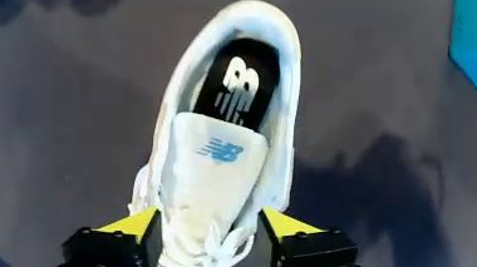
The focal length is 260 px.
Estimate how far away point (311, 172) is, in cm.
25.6
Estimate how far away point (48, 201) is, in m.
0.259
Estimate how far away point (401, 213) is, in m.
0.254
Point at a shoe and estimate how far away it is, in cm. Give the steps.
Position in the image: (220, 167)
Endpoints: (153, 137), (290, 183)
Apparent size = √((290 - 153)² + (183 - 137)²) = 145 px
Real size ≈ 9.3 cm
Depth = focal length · real size / apparent size = 260 · 9.3 / 145 = 16.7 cm
